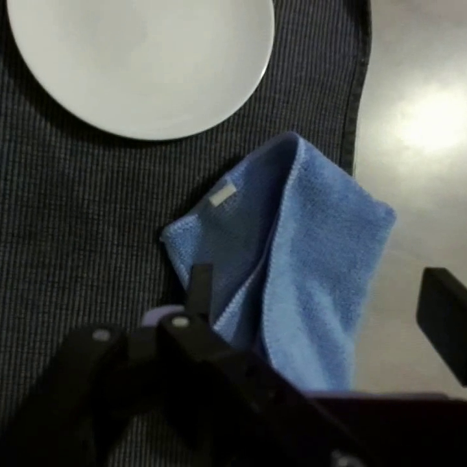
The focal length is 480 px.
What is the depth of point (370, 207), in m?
0.285
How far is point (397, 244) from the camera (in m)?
0.316
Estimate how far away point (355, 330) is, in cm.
29.5
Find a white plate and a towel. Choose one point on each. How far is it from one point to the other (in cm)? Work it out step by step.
White plate: at (143, 64), depth ~ 27.2 cm
Towel: at (319, 234), depth ~ 28.3 cm
Difference in the image plane ~ 14.1 cm
Depth difference = 28.3 - 27.2 = 1.1 cm
Straight-line distance = sqrt(difference in the image plane**2 + depth difference**2) = sqrt(14.1**2 + 1.1**2) = 14.1 cm
